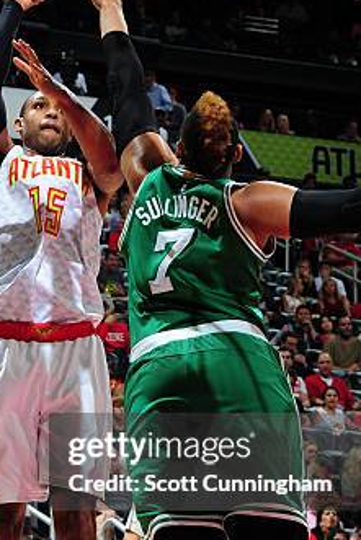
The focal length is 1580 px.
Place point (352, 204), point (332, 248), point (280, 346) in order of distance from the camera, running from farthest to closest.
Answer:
point (332, 248)
point (280, 346)
point (352, 204)

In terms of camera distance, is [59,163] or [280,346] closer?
[59,163]

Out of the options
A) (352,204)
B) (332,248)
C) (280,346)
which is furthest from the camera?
(332,248)

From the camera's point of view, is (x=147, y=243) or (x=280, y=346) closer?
(x=147, y=243)

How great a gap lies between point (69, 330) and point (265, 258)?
122 cm

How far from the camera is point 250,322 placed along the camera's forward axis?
5.00 metres

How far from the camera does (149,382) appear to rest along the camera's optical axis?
492 cm

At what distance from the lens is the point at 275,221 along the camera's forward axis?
4.78m

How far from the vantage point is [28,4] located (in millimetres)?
6071

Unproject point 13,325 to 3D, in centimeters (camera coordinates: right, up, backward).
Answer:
(-63, -21, -595)

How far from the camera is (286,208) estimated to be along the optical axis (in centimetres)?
472

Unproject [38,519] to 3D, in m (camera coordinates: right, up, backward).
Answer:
(-1.23, -2.16, -13.63)

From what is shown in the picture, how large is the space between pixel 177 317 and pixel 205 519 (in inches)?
25.2

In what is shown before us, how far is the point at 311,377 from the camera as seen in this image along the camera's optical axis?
54.9 feet

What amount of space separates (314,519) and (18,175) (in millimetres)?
7399

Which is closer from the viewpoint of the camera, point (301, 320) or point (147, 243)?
point (147, 243)

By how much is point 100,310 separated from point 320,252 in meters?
15.9

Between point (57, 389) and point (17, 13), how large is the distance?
141 cm

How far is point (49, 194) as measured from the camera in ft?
19.6

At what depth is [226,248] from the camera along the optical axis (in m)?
4.92

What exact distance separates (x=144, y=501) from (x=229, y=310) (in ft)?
2.13

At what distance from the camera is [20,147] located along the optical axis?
6.14m

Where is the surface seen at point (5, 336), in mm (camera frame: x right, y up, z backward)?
(-658, -252, -5942)
